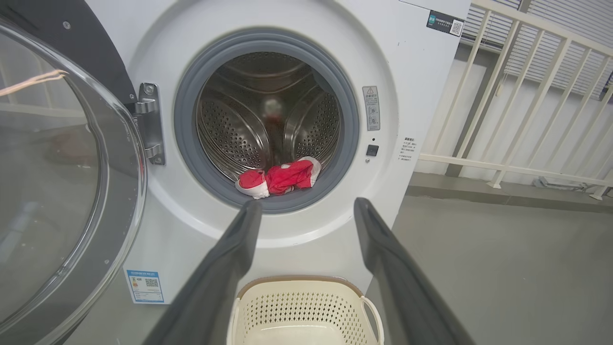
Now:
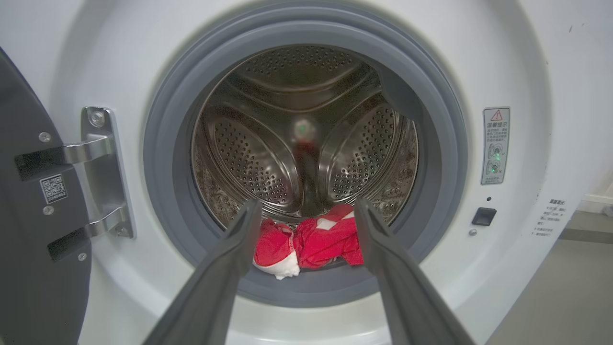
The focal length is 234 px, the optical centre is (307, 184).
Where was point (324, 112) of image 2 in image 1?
[287, 93]
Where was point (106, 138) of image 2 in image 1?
[154, 101]
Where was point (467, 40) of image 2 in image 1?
[348, 51]
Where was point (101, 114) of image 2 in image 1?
[152, 87]
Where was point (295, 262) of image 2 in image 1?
[266, 187]
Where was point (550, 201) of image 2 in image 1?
[405, 138]
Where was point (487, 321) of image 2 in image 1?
[384, 219]
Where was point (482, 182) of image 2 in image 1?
[368, 129]
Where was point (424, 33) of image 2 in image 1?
[326, 47]
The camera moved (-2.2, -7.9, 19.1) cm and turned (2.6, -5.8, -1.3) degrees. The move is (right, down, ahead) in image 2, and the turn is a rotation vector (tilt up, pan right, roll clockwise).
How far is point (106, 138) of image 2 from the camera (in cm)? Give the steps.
Match in image 1: (154, 101)
Lens distortion: too large to triangulate
Depth by eye ~ 20.6 cm
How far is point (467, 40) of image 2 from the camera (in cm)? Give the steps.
Match in image 1: (348, 51)
Lens distortion: too large to triangulate
Depth by eye ~ 18.6 cm
